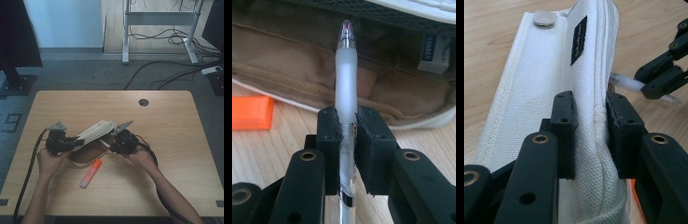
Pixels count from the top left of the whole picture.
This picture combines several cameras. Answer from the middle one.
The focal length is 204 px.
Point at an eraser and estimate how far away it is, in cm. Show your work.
Location: (435, 50)
Edge pixels: (423, 51), (448, 56)
Span in pixels = sqrt((448 - 423)^2 + (56 - 51)^2) = 25 px
Physical span: about 1.8 cm
Depth = focal length * physical span / span in pixels = 204 * 1.8 / 25 = 14.7 cm
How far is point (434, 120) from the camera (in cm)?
13.3
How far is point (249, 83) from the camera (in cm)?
15.6
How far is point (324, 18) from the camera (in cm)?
17.4
